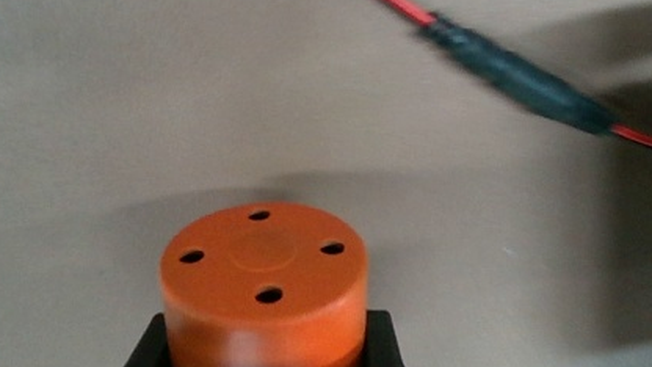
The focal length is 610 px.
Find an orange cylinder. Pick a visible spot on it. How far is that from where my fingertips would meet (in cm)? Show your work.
Where the fingertips would meet: pixel (272, 345), depth: about 16.4 cm
Orange cylinder: pixel (265, 281), depth: about 13.1 cm
Forward = object depth - fingertip depth = 13.1 - 16.4 = -3.3 cm
Right of the fingertips: about 0.1 cm
Down from the fingertips: about -2.7 cm
Distance = sqrt(forward^2 + right^2 + down^2) = sqrt((-3.3)^2 + 0.1^2 + (-2.7)^2) = 4.3 cm
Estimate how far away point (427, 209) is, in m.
0.18
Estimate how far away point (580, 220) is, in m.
0.18
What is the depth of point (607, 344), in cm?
20.0
